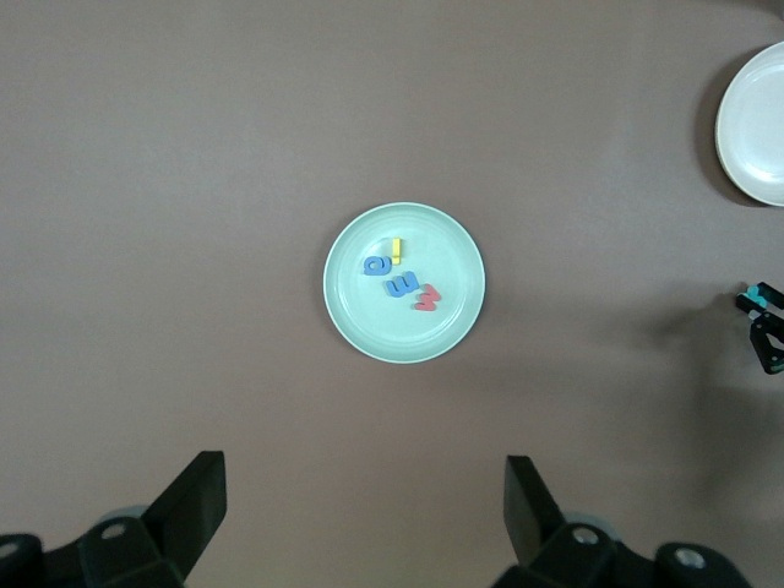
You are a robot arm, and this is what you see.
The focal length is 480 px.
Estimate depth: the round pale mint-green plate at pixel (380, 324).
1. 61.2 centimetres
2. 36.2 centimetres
1
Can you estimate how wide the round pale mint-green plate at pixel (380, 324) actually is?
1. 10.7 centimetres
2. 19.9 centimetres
2
